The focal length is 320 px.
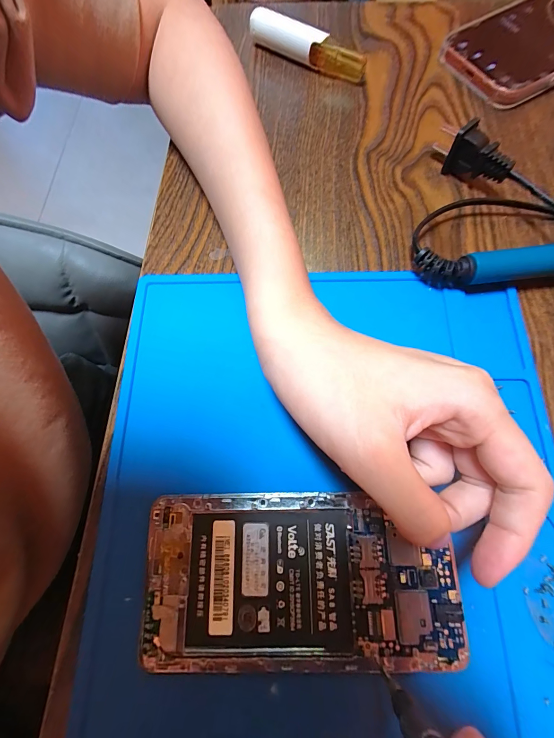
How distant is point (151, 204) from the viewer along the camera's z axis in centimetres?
142.3

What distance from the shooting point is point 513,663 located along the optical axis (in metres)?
0.135

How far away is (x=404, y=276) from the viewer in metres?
0.194

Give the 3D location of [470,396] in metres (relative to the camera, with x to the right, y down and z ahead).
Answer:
(0.066, 0.009, 0.108)

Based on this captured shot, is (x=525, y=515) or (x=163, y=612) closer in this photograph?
(x=525, y=515)

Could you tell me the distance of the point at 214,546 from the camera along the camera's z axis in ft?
0.493

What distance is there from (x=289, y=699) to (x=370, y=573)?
0.204 ft

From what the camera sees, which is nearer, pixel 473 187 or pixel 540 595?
pixel 540 595

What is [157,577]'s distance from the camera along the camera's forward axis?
148 millimetres

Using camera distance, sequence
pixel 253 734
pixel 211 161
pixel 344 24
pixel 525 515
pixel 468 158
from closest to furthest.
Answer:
pixel 525 515
pixel 253 734
pixel 211 161
pixel 468 158
pixel 344 24

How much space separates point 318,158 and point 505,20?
0.196 metres

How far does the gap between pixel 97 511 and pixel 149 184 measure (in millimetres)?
1560

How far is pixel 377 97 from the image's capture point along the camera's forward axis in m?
0.252

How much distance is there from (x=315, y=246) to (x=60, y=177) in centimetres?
169.0

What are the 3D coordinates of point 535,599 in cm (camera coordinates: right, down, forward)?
(11.7, 10.4, 14.3)

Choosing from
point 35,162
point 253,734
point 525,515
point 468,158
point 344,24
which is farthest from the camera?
point 35,162

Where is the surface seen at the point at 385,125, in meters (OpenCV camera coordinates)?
(0.081, -0.181, 0.237)

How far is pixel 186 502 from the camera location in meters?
0.155

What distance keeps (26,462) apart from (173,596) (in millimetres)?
177

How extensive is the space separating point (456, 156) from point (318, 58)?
0.146 metres

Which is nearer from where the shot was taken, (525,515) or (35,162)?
(525,515)

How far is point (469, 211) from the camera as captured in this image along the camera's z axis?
0.209m

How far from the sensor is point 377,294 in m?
0.199
